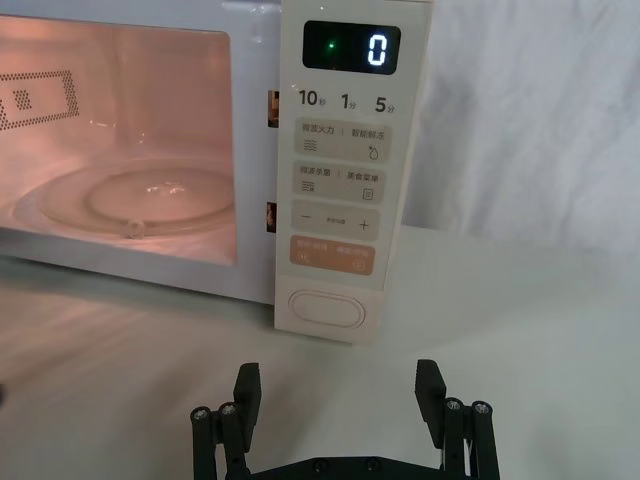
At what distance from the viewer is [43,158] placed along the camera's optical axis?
0.468 meters

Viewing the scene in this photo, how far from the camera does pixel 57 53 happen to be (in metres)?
0.470

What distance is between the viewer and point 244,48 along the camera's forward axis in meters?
0.224

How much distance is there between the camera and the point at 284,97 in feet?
0.760

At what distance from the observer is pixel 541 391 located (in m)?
0.293

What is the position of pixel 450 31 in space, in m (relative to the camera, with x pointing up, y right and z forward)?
(0.276, 0.172, 0.512)

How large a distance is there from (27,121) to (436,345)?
50.3cm

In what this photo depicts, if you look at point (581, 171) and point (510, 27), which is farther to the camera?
point (581, 171)

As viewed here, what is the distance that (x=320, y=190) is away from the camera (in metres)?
0.253

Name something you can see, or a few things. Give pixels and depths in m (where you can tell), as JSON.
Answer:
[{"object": "glass turntable", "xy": [151, 195]}, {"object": "display", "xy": [351, 47], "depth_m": 0.213}, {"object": "orange button", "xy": [332, 256], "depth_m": 0.273}]

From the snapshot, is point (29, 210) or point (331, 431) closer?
point (331, 431)

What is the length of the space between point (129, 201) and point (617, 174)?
2.067 feet

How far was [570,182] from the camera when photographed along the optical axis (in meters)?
0.555

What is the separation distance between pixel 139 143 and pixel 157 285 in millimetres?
302

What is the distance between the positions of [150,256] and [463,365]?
0.276 m

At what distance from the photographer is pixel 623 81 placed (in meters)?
0.497

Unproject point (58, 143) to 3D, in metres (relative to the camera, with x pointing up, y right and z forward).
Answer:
(0.124, -0.327, 0.489)
